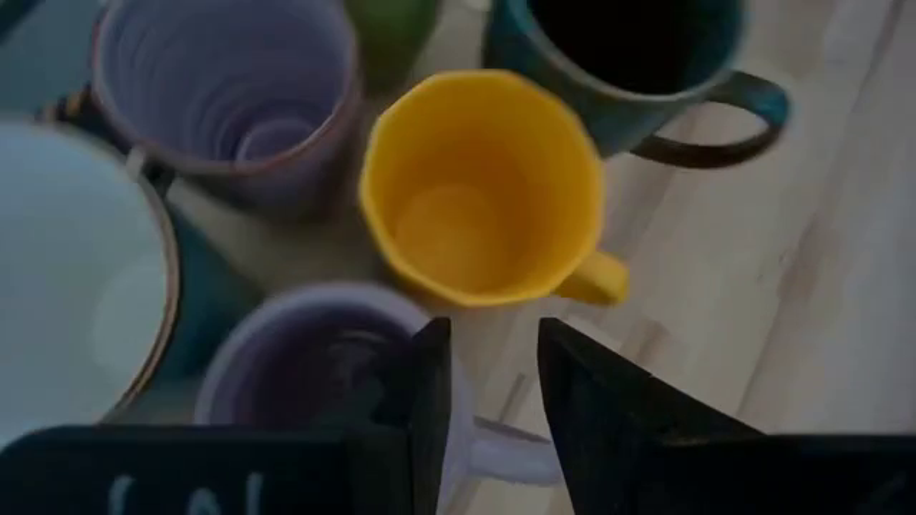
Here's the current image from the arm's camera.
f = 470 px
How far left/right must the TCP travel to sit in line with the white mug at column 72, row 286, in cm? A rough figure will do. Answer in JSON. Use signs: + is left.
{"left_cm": 11}
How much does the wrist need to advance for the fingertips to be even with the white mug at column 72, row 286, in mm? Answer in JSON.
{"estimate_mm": 9}
